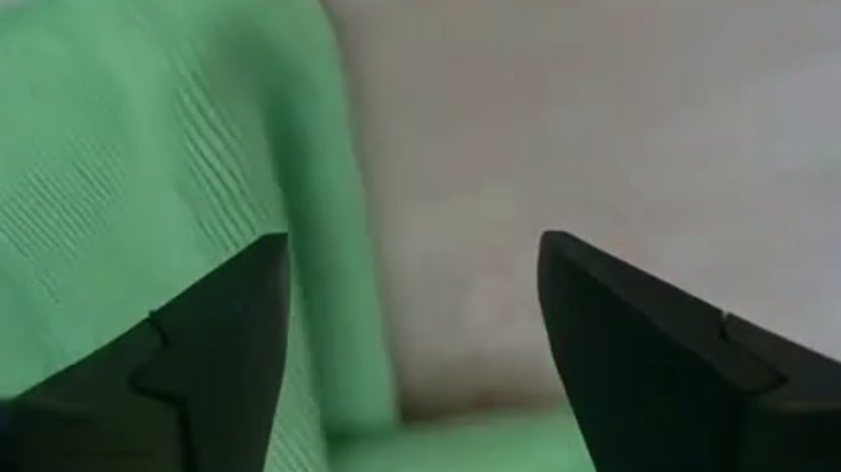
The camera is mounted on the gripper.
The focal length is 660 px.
Prompt: For alignment with the green towel at (120, 114), would you move the gripper left or right?
Response: Left

Prompt: How much further along its pointing direction must the tool tip go to reach the level of the green towel at (120, 114)? A rough figure will do.
Response: Approx. 40 millimeters

Prompt: Give the vertical distance between the gripper's pointing direction and the green towel at (120, 114) in the hand-mounted camera view. A rough figure will do.
Response: 14 millimeters up

